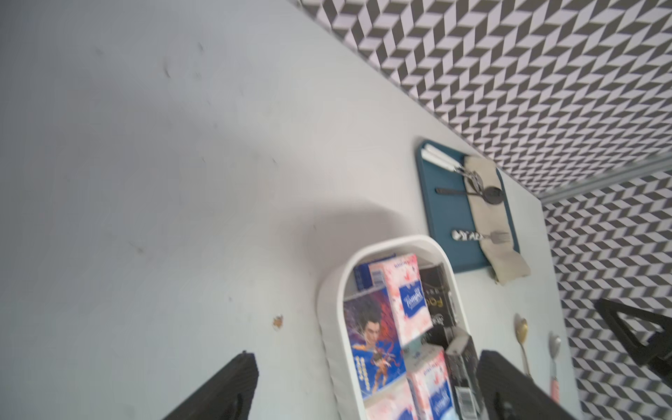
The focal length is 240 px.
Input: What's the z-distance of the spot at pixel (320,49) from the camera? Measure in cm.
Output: 33.4 centimetres
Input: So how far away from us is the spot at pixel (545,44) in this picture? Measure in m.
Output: 0.374 metres
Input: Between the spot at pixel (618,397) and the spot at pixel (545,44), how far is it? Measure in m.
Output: 0.768 metres
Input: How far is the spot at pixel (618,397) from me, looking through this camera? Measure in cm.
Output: 56.1 centimetres
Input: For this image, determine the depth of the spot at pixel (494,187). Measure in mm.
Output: 492 millimetres
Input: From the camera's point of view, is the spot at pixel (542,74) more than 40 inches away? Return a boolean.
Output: false
